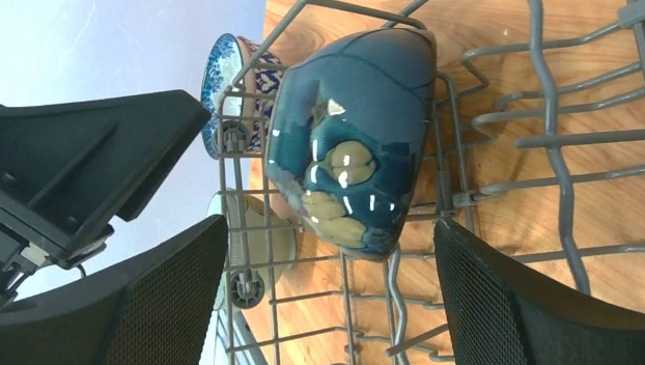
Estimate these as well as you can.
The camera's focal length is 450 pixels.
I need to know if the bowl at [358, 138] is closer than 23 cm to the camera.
yep
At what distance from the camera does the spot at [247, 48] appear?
about 39.2 cm
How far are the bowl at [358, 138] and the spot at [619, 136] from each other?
about 9.6 cm
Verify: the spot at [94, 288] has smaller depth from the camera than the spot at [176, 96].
yep
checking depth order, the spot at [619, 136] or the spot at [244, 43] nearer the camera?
the spot at [619, 136]
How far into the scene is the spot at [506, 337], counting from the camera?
about 8.0 cm
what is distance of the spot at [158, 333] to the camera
about 9.8 cm
